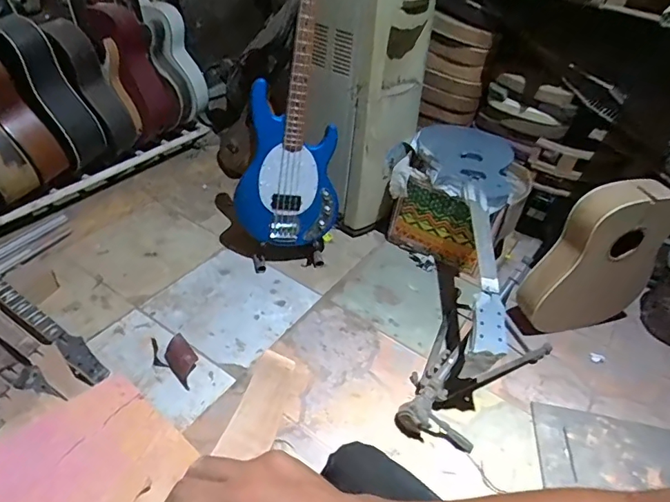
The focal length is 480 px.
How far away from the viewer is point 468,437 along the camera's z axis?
47.65 inches

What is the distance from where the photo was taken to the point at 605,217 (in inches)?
47.30

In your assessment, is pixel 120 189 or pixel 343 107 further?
pixel 120 189

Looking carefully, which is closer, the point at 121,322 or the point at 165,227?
the point at 121,322

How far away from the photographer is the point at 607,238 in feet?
4.106

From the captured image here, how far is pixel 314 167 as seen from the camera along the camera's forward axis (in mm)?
1448

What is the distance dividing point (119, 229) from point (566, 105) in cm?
152.5

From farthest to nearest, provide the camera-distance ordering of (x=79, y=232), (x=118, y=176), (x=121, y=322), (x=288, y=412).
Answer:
1. (x=118, y=176)
2. (x=79, y=232)
3. (x=121, y=322)
4. (x=288, y=412)

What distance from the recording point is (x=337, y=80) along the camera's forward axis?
1419mm

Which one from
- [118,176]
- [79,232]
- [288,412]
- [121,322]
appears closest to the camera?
[288,412]

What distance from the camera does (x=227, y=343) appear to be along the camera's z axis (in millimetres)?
1332

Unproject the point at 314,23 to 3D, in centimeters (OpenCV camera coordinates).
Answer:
(-5.7, -63.6, 134.4)

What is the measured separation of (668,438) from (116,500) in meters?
1.311

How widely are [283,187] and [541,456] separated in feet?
3.271

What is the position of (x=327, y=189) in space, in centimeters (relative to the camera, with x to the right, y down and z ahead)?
(-2.5, -19.0, 150.1)

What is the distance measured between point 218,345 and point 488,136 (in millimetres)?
1117

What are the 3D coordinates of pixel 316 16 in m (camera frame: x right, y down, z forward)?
(-0.053, -0.650, 1.338)

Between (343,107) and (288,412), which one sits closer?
(288,412)

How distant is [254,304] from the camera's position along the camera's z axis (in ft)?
4.740

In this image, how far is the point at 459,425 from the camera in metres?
1.231

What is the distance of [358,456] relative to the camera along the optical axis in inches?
25.33

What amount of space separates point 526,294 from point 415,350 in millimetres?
376

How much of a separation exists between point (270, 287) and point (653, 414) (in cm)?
111.7
